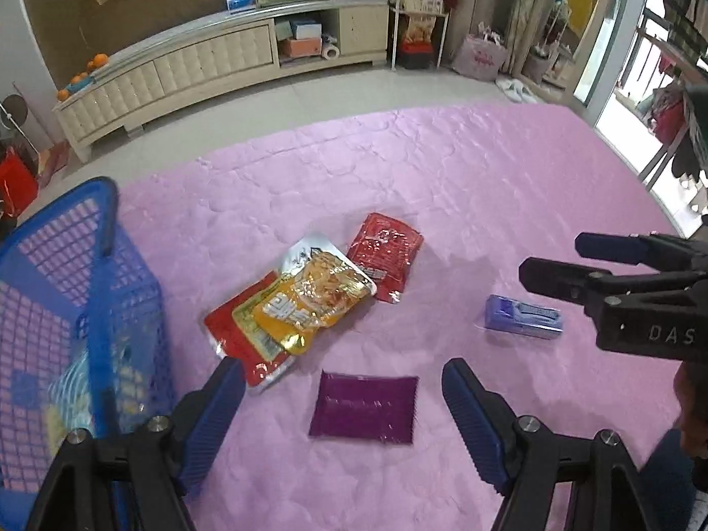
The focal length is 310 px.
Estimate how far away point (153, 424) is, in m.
0.068
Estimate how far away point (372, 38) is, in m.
1.249
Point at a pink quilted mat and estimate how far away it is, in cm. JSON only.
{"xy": [439, 200], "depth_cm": 32.8}
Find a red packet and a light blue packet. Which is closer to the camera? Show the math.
Red packet: pixel (385, 252), depth ≈ 28.5 cm
Light blue packet: pixel (521, 316), depth ≈ 23.7 cm
Compare the depths: 23.7 < 28.5
Closer to the camera: light blue packet
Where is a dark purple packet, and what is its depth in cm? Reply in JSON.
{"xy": [364, 407], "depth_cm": 21.7}
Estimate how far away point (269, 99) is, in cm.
123.6
